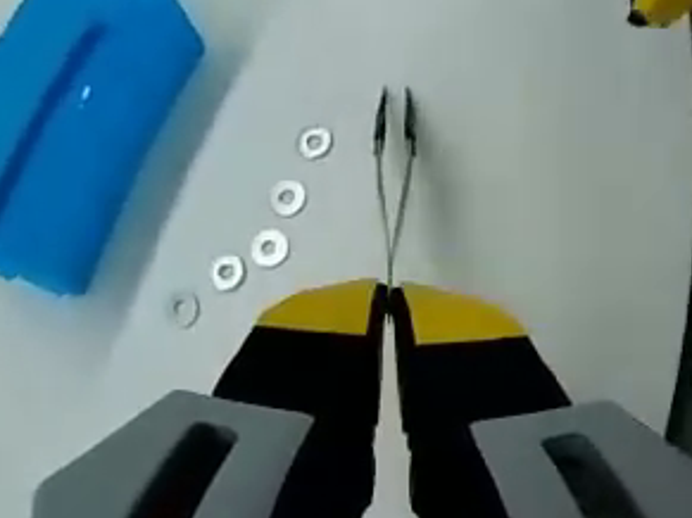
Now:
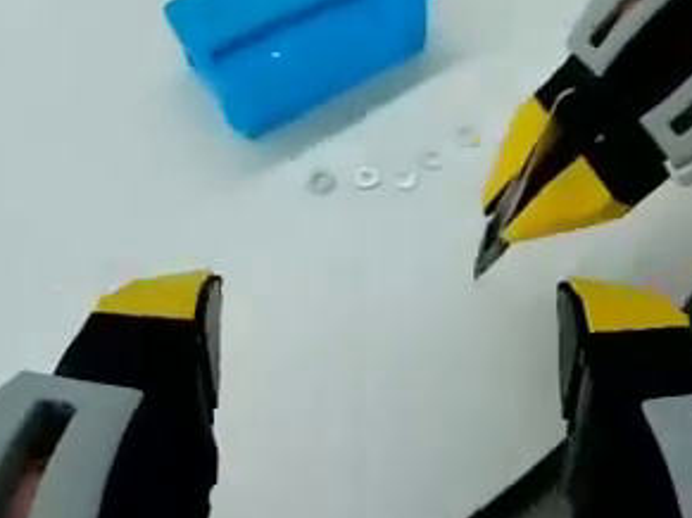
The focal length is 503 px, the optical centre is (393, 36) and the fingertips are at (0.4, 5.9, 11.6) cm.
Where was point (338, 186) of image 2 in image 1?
[203, 304]
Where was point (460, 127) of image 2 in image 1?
[298, 135]
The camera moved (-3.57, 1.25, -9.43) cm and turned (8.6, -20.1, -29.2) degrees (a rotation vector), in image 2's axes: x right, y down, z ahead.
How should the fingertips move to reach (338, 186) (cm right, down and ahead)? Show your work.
Match in image 1: (203, 304)
Lens distortion: too large to triangulate
Estimated depth ≈ 28.0 cm
Right of the camera ≈ -3.1 cm
Down from the camera ≈ 8.6 cm
Offset = (right, down, depth) − fingertips = (-3.1, 8.6, 28.0) − (0.4, 5.9, 11.6) = (-3.5, 2.7, 16.4) cm
Between the fingers? no
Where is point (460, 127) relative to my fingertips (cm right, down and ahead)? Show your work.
Match in image 1: (298, 135)
Lens distortion: small
Corrected for the turn = (298, 135) rotated by (-8.6, 20.1, 29.2) degrees = (412, 195)
Parallax in y = 195 − 127 = 68 px
Pixels from centre = 195 − 36 = 159 px
Depth = (focal length × move down − pixels from centre × move ahead) / parallax = (503 × 1.25 − 159 × (-9.43)) / 68 = (628.75 − (-1499.37)) / 68 = 2128.12 / 68 = 31.3 cm
Right of the camera = (x − centre x) × depth / focal length = (460 − 393) × 31.3 / 503 = 4.2 cm
Down from the camera = (y − centre y) × depth / focal length = (127 − 36) × 31.3 / 503 = 5.7 cm
Offset = (right, down, depth) − fingertips = (4.2, 5.7, 31.3) − (0.4, 5.9, 11.6) = (3.8, -0.2, 19.7) cm
Between the fingers? no
